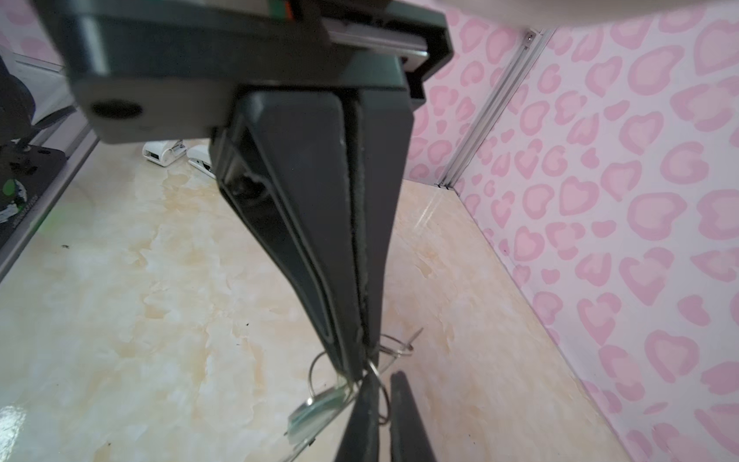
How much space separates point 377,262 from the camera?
0.281 feet

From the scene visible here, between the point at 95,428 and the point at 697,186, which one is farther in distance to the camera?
the point at 697,186

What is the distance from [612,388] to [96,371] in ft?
2.18

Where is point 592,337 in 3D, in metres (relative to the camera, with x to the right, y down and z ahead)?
(0.386, 0.170, 0.492)

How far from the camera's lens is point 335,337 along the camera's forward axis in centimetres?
9.3

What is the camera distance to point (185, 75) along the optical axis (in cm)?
5.4

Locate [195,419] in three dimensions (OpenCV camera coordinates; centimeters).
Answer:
(-14.7, 14.9, 26.0)

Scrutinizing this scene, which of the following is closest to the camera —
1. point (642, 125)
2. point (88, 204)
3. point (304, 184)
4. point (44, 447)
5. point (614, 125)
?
point (304, 184)

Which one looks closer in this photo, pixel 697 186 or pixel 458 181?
pixel 697 186

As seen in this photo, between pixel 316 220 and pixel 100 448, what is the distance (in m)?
0.29

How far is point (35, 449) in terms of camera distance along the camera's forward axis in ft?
0.72

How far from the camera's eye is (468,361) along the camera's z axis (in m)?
0.41

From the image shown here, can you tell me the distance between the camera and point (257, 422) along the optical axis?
0.903ft

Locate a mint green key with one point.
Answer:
(319, 404)

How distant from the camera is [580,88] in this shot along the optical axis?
54.5 centimetres

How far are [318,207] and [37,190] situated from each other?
0.44 meters

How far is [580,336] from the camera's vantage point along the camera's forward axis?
50.9 centimetres

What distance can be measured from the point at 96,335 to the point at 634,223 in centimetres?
70.2
